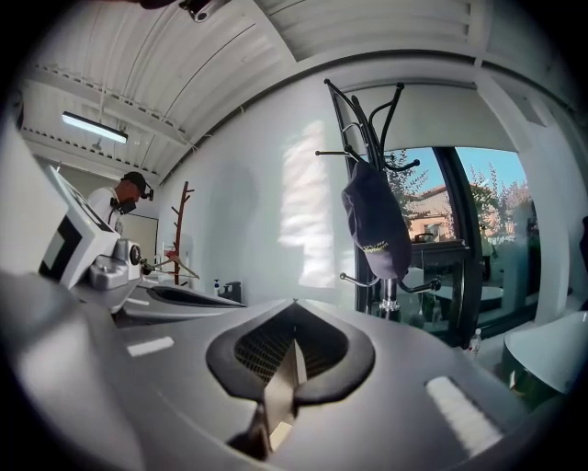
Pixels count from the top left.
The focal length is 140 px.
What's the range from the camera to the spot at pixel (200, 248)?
1136 millimeters.
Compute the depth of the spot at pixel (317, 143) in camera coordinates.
746 millimeters.
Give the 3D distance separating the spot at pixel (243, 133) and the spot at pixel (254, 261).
1200 millimeters.
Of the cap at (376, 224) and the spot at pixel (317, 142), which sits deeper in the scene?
The spot at pixel (317, 142).
